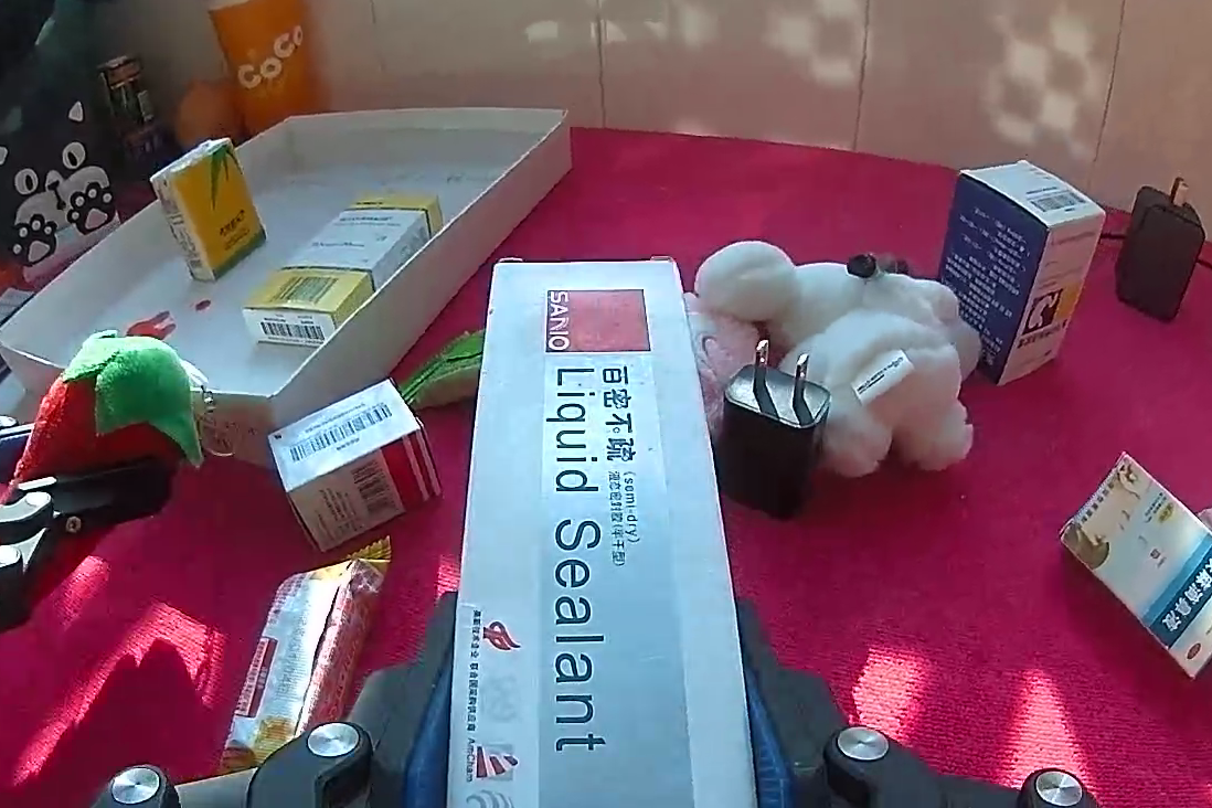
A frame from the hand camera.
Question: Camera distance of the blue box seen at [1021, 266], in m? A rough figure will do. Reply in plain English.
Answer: The camera is 0.22 metres from the blue box seen at [1021, 266].

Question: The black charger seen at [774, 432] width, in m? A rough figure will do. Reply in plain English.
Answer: About 0.03 metres, judging by the image.

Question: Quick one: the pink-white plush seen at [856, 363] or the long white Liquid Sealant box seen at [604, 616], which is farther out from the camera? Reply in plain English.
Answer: The pink-white plush is the farther one.

